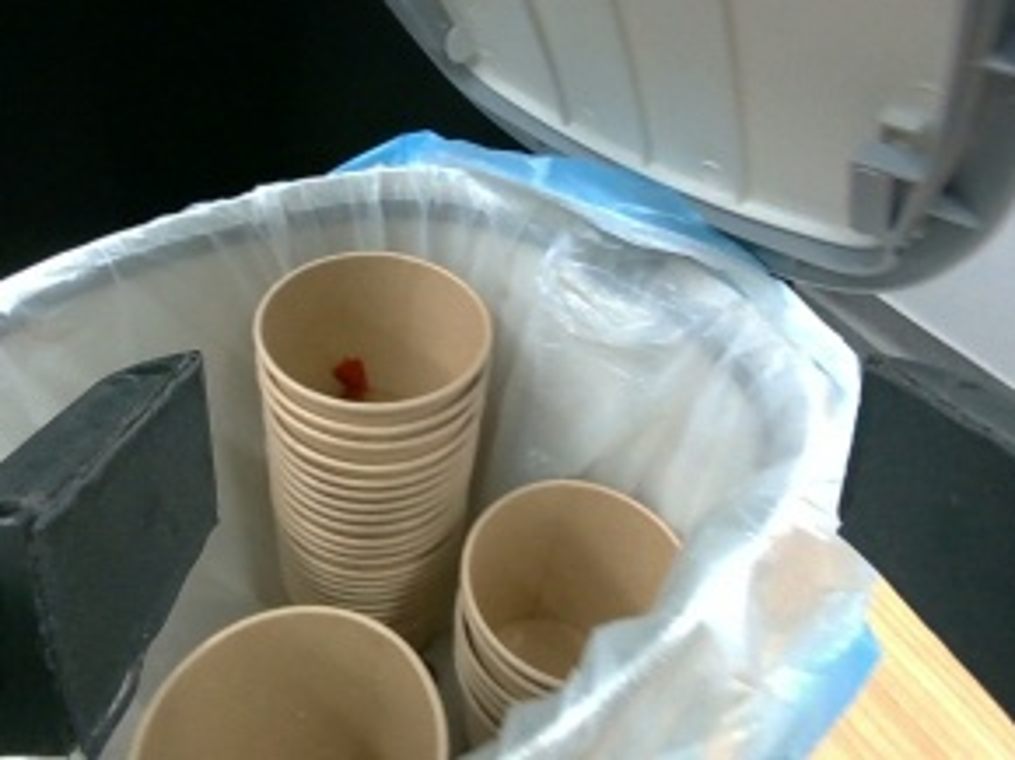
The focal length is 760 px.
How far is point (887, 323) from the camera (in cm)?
159.2
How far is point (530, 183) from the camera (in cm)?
24.5
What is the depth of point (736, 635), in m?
0.138
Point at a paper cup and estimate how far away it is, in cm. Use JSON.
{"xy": [306, 684], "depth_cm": 22.0}
